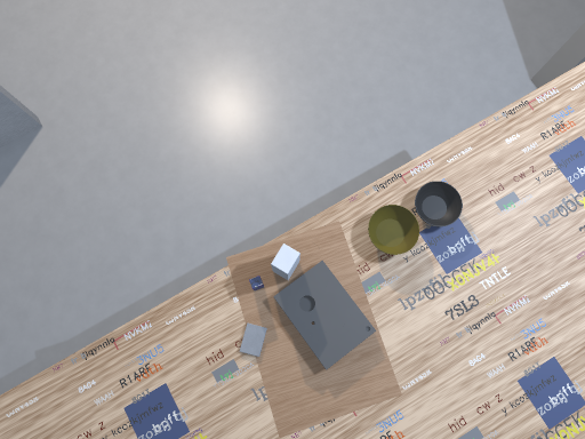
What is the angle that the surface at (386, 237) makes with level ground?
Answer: 1°
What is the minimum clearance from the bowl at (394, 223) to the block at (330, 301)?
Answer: 103 millimetres
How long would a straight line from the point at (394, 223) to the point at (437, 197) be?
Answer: 112 millimetres
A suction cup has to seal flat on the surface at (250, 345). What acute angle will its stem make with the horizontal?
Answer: 90°
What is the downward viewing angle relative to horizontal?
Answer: 76°
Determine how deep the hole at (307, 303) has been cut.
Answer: 10 millimetres
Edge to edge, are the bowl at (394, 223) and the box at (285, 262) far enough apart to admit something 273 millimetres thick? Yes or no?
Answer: no
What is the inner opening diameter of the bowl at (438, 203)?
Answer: 97 millimetres
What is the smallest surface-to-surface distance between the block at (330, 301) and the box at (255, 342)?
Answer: 47 millimetres
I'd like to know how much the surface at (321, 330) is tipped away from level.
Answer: 0°
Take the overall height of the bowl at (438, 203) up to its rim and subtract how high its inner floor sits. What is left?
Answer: 31 millimetres
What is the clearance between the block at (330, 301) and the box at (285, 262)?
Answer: 10 millimetres
